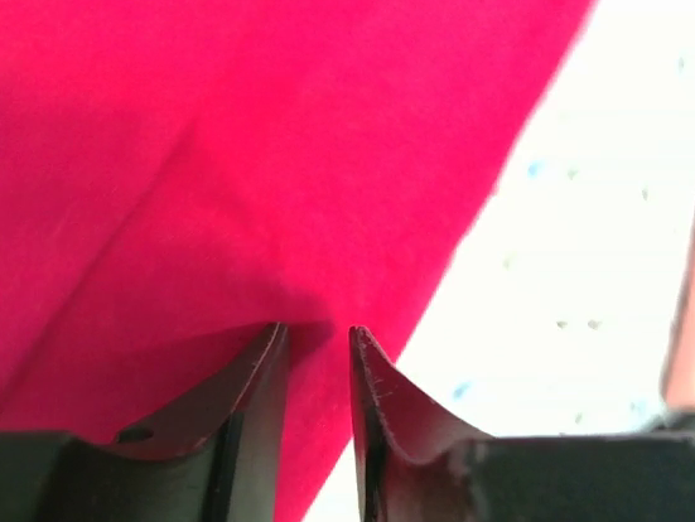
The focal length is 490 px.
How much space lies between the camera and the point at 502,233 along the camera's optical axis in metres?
0.209

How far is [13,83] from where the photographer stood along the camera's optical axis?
10.7 centimetres

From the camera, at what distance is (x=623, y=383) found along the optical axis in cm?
33.6

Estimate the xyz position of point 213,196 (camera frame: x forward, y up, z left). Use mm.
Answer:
(130, 17, 36)

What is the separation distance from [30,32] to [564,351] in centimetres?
27.1

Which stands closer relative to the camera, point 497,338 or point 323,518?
point 323,518

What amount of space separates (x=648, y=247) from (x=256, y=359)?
28.6cm

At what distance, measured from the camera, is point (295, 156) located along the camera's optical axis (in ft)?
0.457

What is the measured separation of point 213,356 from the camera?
0.140 meters

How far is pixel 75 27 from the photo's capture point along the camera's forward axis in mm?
110

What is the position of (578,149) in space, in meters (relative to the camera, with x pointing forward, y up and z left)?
(0.228, 0.052, -0.108)

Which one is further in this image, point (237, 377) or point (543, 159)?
point (543, 159)

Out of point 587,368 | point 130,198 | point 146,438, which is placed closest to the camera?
point 146,438

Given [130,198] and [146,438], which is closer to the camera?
[146,438]

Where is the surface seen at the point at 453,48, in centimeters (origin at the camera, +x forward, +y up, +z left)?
(15.8, 6.9, -3.4)

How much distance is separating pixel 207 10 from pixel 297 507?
0.157 meters

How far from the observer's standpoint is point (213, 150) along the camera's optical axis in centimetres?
12.8

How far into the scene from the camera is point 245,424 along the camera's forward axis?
0.085 meters

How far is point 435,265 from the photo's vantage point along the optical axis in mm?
178

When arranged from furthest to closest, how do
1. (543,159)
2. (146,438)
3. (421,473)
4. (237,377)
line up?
1. (543,159)
2. (237,377)
3. (146,438)
4. (421,473)

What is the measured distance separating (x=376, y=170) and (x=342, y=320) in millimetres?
49

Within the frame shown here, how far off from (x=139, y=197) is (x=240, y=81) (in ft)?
0.131

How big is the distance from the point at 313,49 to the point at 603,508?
0.130 meters
